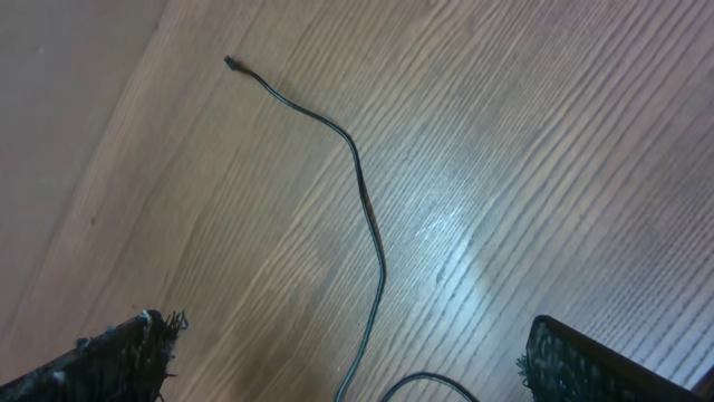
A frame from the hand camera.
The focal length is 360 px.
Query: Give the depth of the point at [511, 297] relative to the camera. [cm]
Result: Estimated at 31.6cm.
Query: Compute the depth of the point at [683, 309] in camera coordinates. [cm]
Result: The camera is 26.9cm from the point at [683, 309].
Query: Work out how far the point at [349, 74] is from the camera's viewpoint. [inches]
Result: 15.8in from the camera.
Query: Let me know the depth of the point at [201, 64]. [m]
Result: Somewhere near 0.498m.
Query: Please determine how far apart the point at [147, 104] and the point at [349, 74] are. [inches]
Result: I get 13.1in.
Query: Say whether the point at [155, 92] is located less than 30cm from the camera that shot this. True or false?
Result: false
